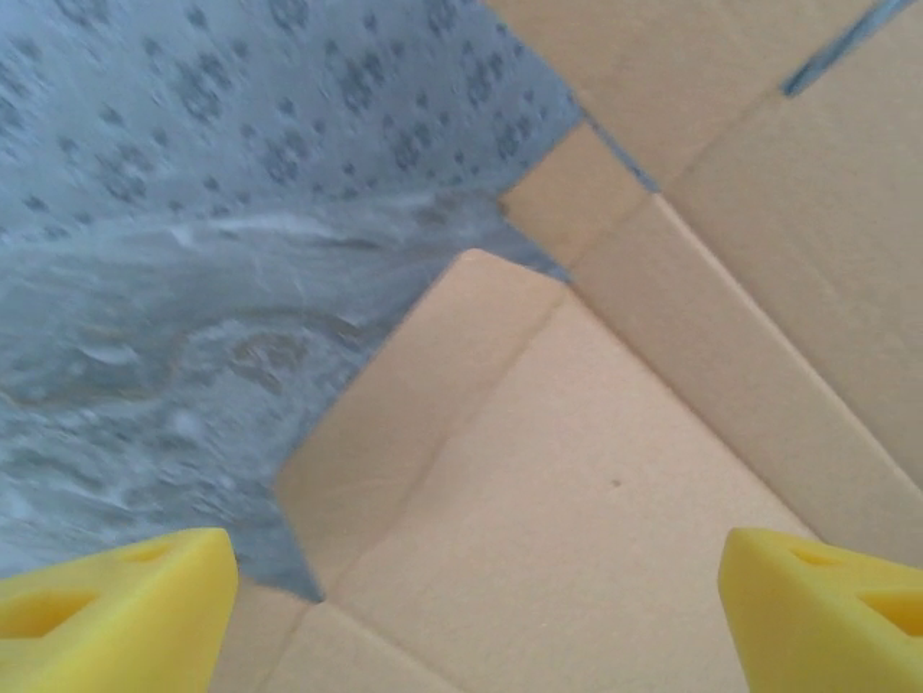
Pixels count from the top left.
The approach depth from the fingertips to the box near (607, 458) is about 14 cm.
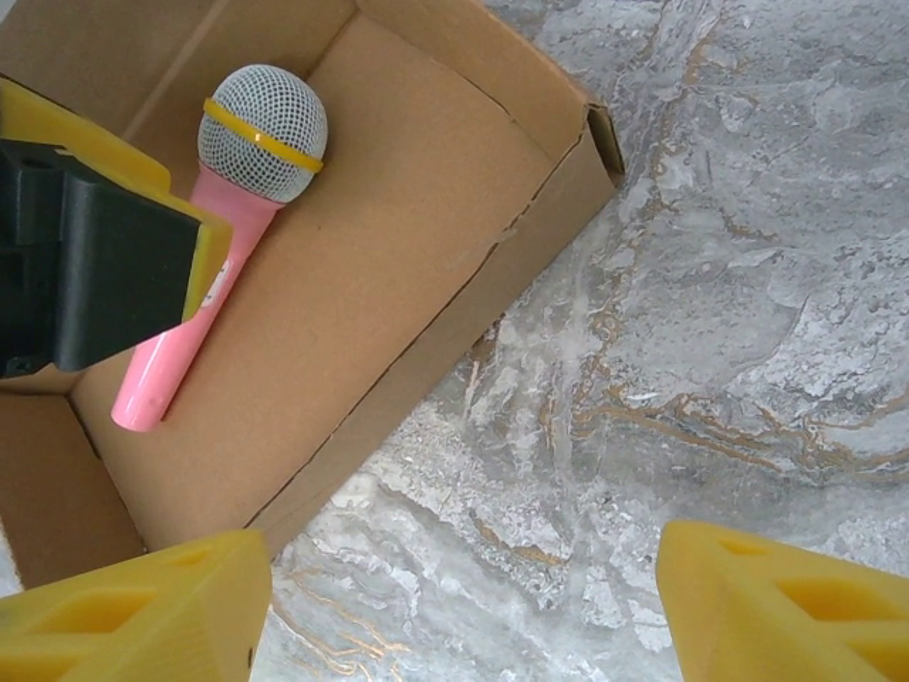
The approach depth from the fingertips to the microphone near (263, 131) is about 16 cm.
